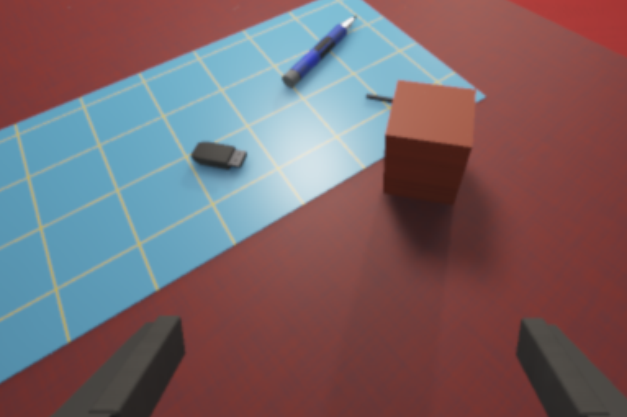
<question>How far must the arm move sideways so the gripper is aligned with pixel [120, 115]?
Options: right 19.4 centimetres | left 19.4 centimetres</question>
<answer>left 19.4 centimetres</answer>
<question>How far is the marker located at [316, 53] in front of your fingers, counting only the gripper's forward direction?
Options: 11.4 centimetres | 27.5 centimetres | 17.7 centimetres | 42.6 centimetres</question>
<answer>27.5 centimetres</answer>
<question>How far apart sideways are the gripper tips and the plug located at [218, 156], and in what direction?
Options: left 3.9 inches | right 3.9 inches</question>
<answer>left 3.9 inches</answer>
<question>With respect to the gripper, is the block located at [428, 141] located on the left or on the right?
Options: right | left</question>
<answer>right</answer>
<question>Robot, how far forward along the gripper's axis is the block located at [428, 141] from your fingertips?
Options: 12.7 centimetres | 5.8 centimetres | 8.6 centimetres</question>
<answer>12.7 centimetres</answer>
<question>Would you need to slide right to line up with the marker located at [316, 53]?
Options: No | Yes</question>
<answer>No</answer>
